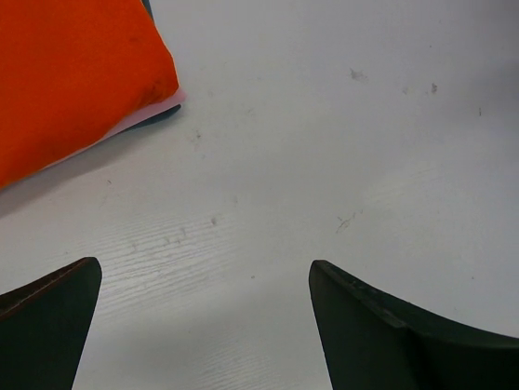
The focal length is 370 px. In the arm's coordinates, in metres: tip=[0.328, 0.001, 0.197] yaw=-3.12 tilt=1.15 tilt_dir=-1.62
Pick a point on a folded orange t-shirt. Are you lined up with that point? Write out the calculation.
Folded orange t-shirt: at (26, 89)
Where the gripper would land if it went straight down: (180, 296)
Gap right in the image ≈ -0.123 m
Gap up in the image ≈ 0.143 m
Image right, in the arm's axes = (cos(yaw), sin(yaw)) = (cos(-3.12), sin(-3.12)) = (-1.000, -0.022)
Image up, in the arm's axes = (-sin(yaw), cos(yaw)) = (0.022, -1.000)
Move = gap right × image right + gap up × image up = -0.123 × (-1.000, -0.022) + 0.143 × (0.022, -1.000) = (0.126, -0.140) m
Target = tip + move = (0.328, 0.001) + (0.126, -0.140) = (0.454, -0.139) m
Length of the move = √(0.126² + (-0.140)²) = 0.188 m
Lined up (within 0.02 m)? 0.188 ≥ 0.02, so no
